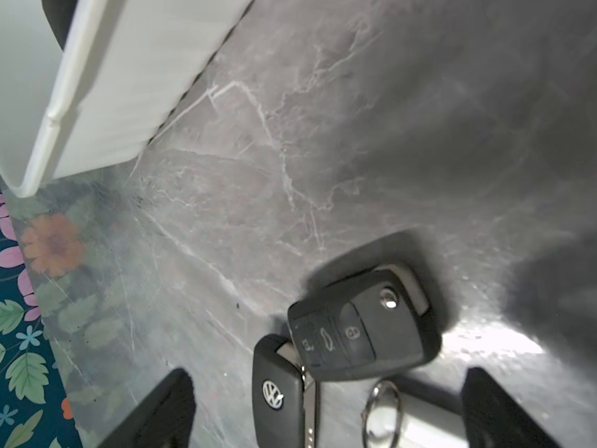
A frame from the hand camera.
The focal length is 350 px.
### would 2.2 centimeters of forward travel leave the gripper short of the logo at (272, 393)
Yes.

### how do i move the hand so it points straight at the logo at (272, 393), left/right and up/down
Use a full sentence.
Getting the TCP in line with the logo at (272, 393) takes 2.1 centimeters to the left and 6.3 centimeters down.

